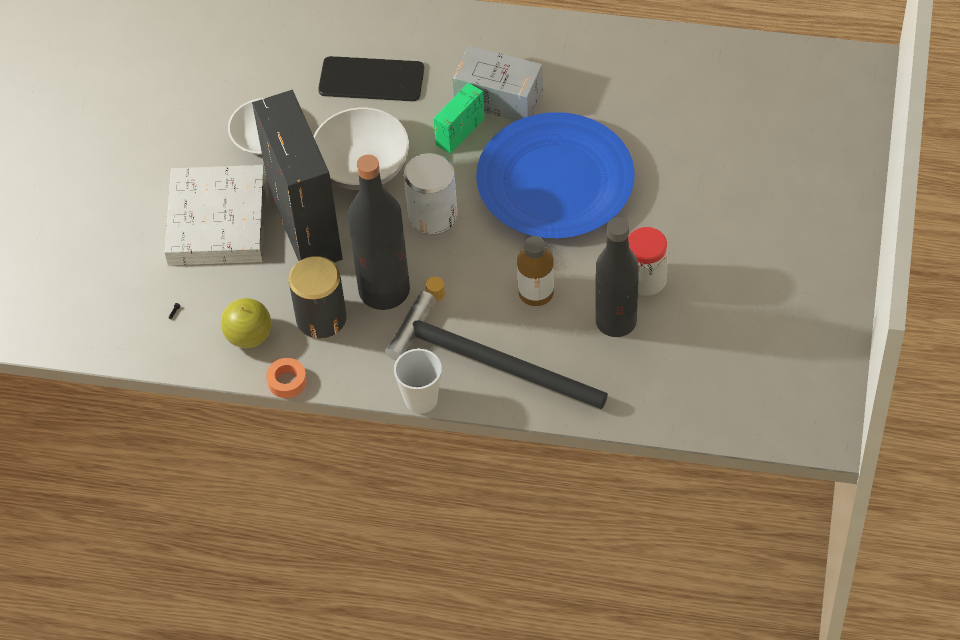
(1) Report the point-to-point distance between the hammer @ x=484, y=354 and the box @ x=216, y=215. I need it in feet.
Solution: About 1.5 feet.
(2) Report the point-to-point distance between the bowl @ x=358, y=140 and the spot at pixel x=15, y=262. I need it in feet.
Solution: About 1.8 feet.
(3) Report the point-to-point distance between the spot at pixel x=628, y=170 and the spot at pixel x=445, y=162. I need it in feet.
Solution: About 0.9 feet.
(4) Report the point-to-point distance between the spot at pixel x=547, y=453 and the spot at pixel x=498, y=47. I need it in feet.
Solution: About 2.8 feet.
